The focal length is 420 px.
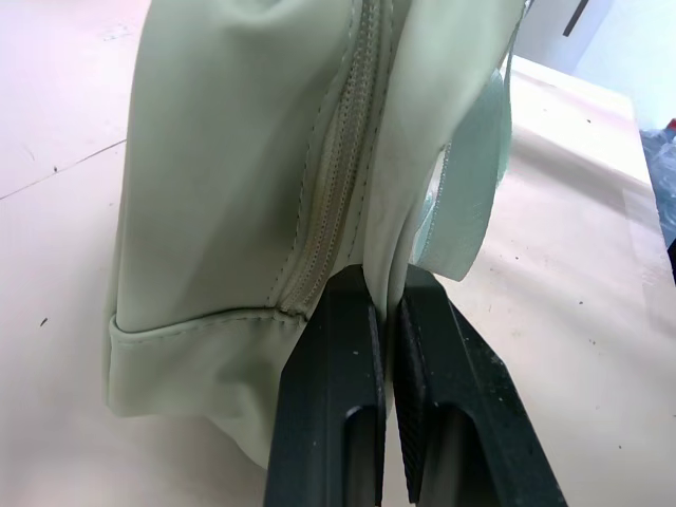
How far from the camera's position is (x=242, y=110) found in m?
0.08

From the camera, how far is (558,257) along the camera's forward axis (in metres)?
0.29

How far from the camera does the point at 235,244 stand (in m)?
0.09

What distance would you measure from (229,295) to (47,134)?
0.23 m

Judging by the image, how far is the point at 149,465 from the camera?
13.4cm

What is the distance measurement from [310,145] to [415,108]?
0.03 metres

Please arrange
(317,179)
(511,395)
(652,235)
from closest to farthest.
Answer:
(511,395) → (317,179) → (652,235)

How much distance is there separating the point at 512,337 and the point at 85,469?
0.651 ft

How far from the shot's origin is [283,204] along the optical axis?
9.3 centimetres

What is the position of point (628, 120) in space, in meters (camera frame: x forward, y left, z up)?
(0.565, -0.399, 0.181)

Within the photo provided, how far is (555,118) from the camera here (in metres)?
0.49

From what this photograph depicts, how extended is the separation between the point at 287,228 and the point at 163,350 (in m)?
0.04

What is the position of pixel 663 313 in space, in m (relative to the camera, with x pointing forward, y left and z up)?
(0.268, -0.212, -0.040)

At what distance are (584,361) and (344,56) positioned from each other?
217mm

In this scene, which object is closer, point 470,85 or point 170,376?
point 470,85

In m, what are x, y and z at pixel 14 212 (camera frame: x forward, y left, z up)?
(0.204, 0.161, 0.020)

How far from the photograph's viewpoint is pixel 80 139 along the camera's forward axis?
25.6 centimetres

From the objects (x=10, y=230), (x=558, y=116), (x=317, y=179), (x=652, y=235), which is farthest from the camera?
(x=558, y=116)

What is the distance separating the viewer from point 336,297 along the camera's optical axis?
0.07m

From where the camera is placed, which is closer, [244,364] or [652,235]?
[244,364]

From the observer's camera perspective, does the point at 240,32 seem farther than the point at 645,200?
No

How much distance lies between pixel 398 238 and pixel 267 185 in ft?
0.10

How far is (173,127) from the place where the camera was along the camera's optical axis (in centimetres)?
7.7
